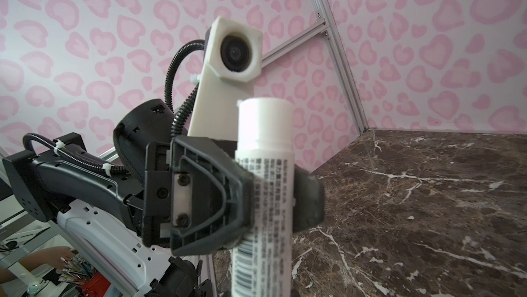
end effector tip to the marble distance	14 inches
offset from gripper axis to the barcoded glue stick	right by 0 inches; up by 1 inch
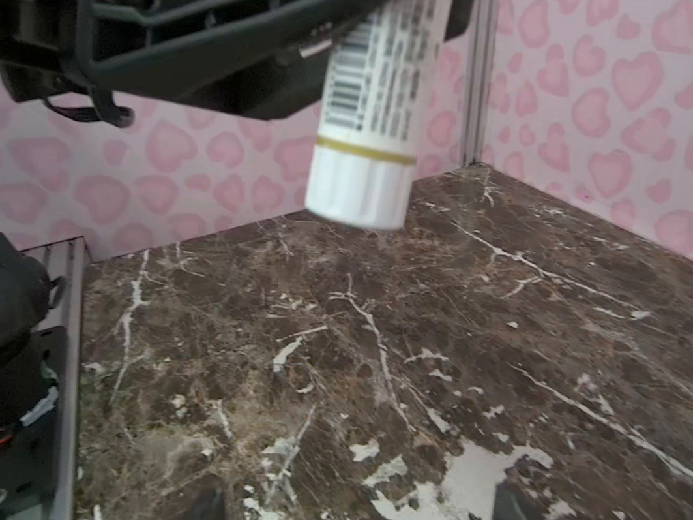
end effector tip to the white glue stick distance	3 inches
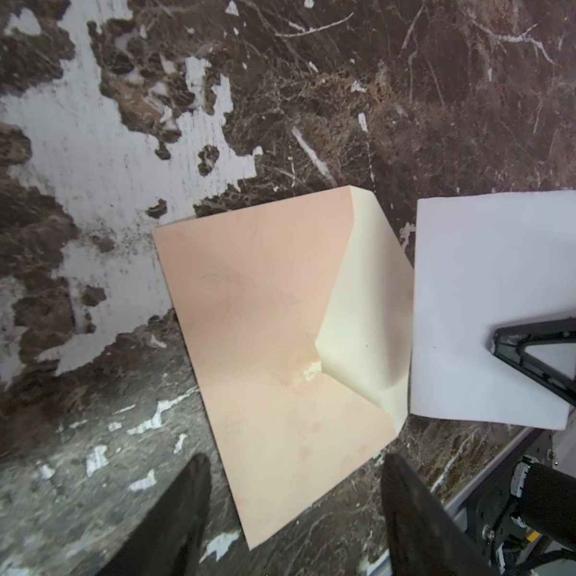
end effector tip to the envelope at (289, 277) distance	4 inches
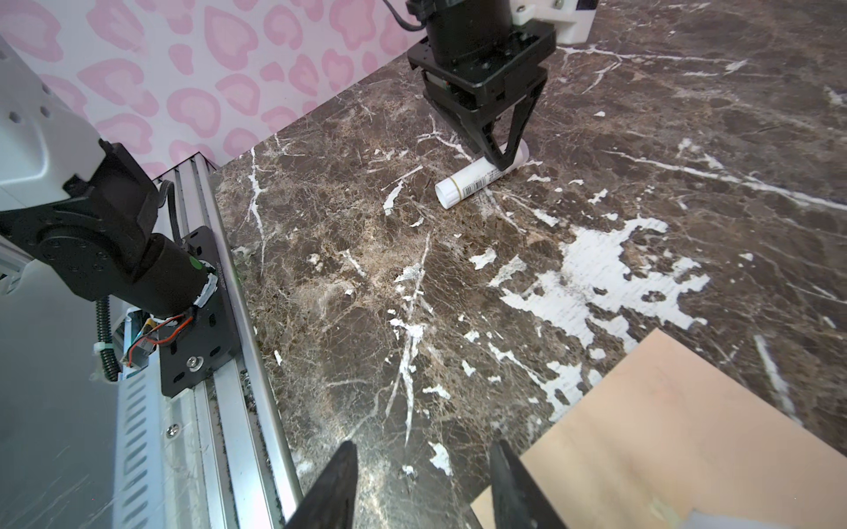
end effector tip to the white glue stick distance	10 inches
